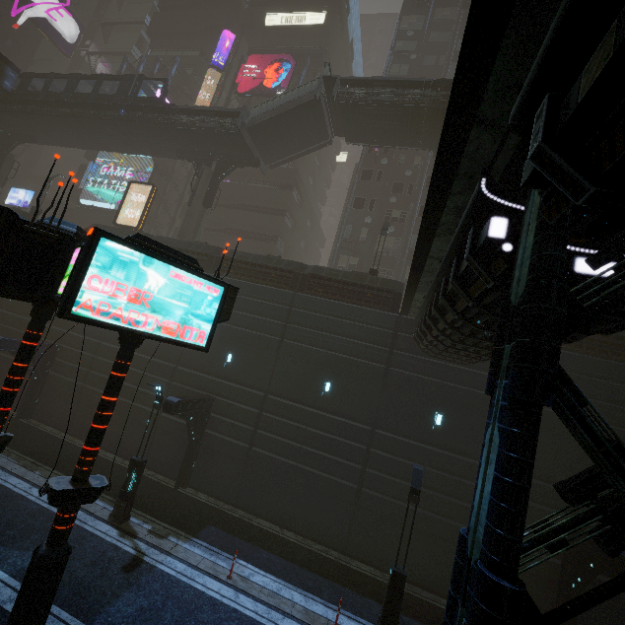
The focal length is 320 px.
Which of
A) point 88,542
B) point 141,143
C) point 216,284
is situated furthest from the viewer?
point 141,143

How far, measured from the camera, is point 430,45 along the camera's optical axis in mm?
33363

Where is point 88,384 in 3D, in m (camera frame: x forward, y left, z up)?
(20.20, 14.41, -4.66)

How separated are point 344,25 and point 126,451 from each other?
5209cm

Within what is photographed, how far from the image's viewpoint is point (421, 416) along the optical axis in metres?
15.7

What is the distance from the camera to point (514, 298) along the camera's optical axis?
405cm

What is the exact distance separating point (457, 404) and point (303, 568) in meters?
9.96

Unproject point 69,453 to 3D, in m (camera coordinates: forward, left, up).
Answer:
(17.22, 13.31, -7.75)

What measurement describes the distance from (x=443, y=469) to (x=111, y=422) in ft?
62.2

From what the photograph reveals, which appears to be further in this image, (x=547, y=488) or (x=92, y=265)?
(x=547, y=488)

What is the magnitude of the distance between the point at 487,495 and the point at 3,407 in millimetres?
8647

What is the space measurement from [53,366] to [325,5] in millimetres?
46553

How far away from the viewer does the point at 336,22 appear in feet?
123

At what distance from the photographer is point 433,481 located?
1475 cm

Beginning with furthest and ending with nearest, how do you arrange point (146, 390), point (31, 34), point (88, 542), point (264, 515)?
point (31, 34)
point (146, 390)
point (264, 515)
point (88, 542)

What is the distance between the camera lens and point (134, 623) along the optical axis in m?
8.77

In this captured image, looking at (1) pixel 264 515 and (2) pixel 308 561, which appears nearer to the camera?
(2) pixel 308 561

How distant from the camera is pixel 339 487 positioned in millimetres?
15550

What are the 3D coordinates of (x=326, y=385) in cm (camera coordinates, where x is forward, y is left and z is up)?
(1683, -75, -392)

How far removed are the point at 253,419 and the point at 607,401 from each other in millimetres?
16792

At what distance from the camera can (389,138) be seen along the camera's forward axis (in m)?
24.1

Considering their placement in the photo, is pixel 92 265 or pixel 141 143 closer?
pixel 92 265

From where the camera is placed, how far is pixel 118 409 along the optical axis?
19112 millimetres
